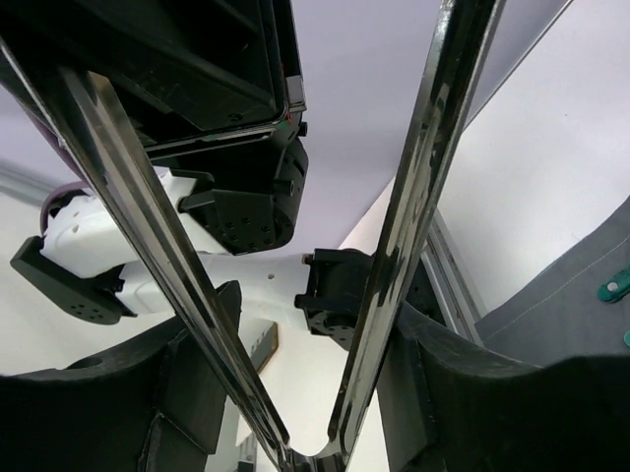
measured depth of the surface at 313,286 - 0.37 m.
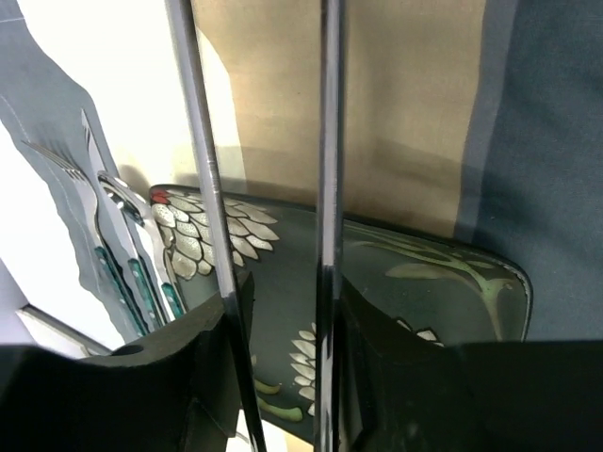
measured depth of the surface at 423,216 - 0.15 m.
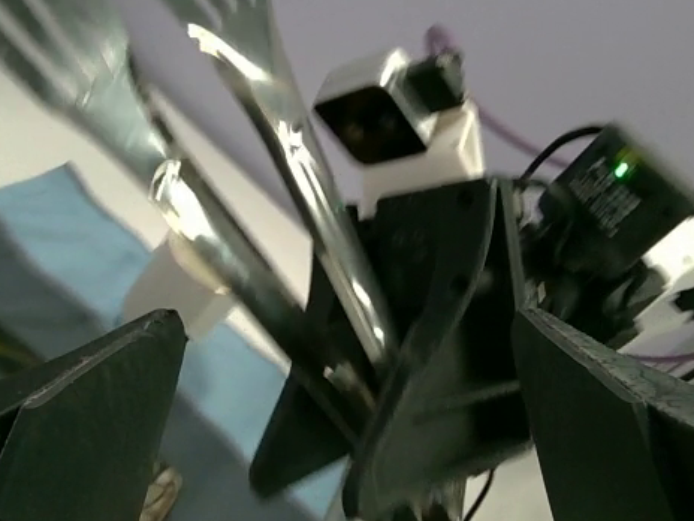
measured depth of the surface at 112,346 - 0.11 m.
